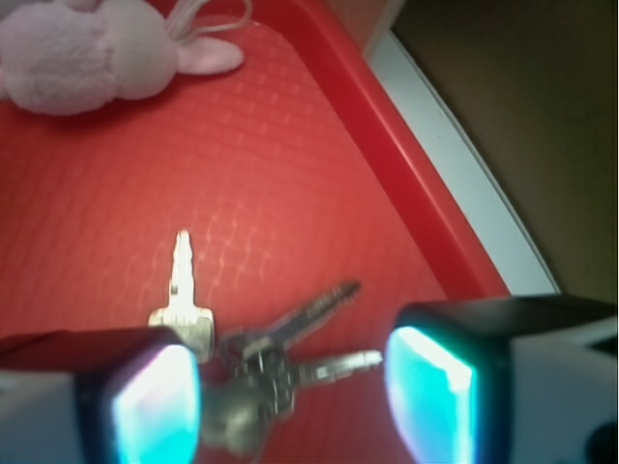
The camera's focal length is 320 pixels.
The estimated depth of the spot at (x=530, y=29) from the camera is eleven centimetres.
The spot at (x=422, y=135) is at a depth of fifteen centimetres.
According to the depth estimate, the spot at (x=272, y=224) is thirteen centimetres from the camera.
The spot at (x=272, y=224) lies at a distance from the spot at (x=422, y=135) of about nine centimetres.
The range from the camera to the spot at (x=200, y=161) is thirteen centimetres.
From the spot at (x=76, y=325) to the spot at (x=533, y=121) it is twenty centimetres.
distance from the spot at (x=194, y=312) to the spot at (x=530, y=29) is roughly seventeen centimetres
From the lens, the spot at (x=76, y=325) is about twelve centimetres away.
